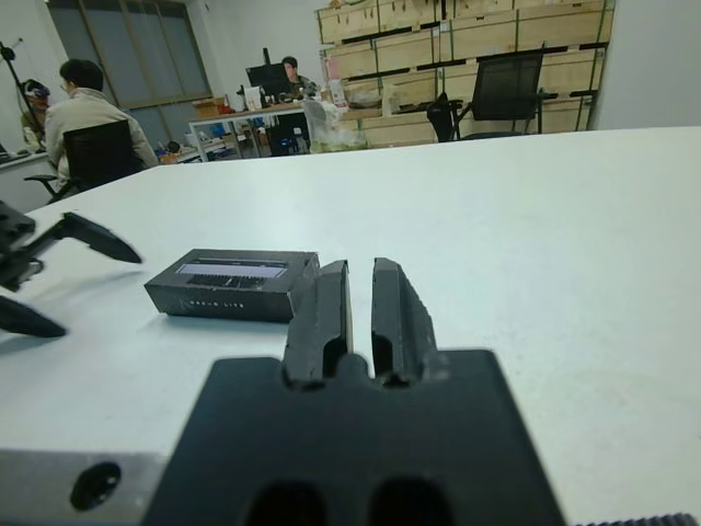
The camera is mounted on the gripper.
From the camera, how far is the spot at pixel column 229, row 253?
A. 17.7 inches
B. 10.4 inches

B

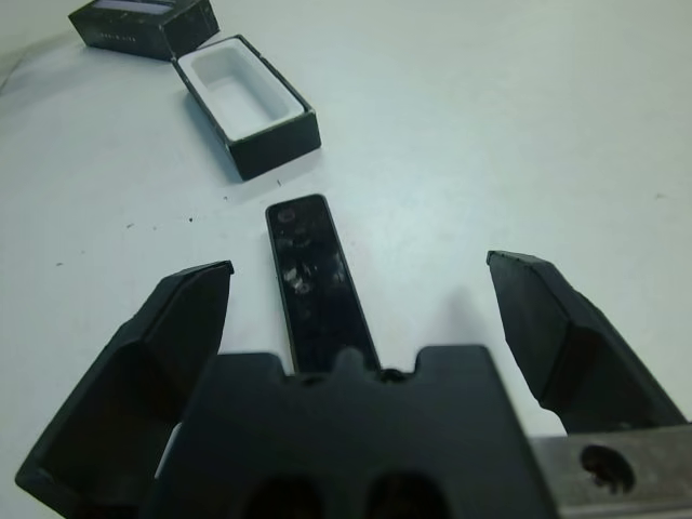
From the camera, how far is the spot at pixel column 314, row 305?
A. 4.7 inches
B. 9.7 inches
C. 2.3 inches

A

